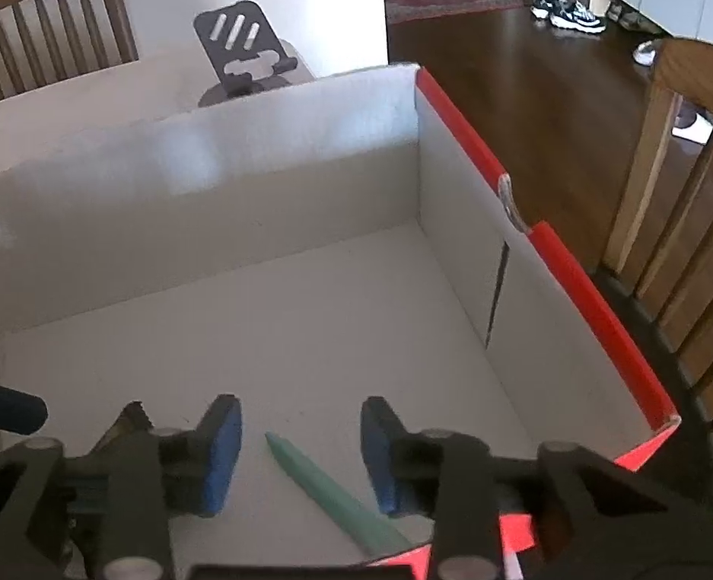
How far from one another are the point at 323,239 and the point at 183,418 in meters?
0.131

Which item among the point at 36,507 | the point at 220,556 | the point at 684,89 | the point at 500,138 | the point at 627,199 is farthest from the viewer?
the point at 500,138

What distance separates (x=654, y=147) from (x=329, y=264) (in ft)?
1.508

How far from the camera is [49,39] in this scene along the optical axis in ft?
3.278

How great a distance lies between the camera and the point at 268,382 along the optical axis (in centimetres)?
28.1

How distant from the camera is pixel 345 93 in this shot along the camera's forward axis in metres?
0.267

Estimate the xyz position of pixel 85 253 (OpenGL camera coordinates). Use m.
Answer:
(-0.147, 0.019, -0.285)

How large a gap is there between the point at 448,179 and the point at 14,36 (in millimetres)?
1157

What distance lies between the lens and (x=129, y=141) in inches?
9.83

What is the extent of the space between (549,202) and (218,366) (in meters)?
1.338

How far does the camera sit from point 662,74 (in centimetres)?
51.4

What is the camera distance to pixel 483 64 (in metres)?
1.923

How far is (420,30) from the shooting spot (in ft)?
6.915

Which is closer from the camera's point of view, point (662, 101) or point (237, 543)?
point (237, 543)

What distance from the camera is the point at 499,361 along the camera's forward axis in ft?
0.877

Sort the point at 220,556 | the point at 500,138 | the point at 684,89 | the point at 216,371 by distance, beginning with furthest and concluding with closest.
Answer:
the point at 500,138 > the point at 684,89 > the point at 216,371 > the point at 220,556

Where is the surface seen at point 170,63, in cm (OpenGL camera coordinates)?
(-18.3, 22.7, -51.6)

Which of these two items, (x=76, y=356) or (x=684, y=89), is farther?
(x=684, y=89)

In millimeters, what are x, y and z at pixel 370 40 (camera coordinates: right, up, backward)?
(43, 588, -1257)

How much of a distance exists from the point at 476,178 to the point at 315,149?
93mm

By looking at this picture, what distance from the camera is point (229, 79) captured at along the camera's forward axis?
0.395m

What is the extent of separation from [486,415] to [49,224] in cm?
24.1

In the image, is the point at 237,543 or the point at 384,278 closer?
the point at 237,543
